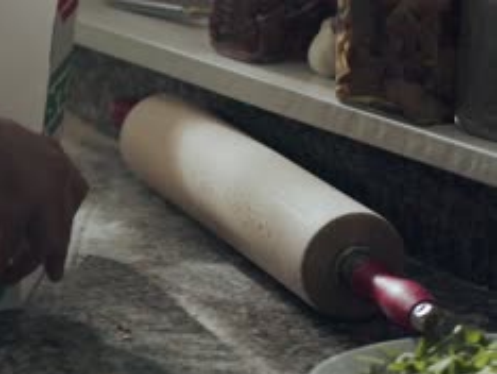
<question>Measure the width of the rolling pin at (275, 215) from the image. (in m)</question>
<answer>0.071 m.</answer>
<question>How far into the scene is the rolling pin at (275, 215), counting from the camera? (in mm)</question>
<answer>1830 mm.</answer>
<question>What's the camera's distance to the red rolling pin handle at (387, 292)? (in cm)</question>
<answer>172.2 cm.</answer>
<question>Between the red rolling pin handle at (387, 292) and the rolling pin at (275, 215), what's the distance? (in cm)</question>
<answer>13.6 cm.</answer>
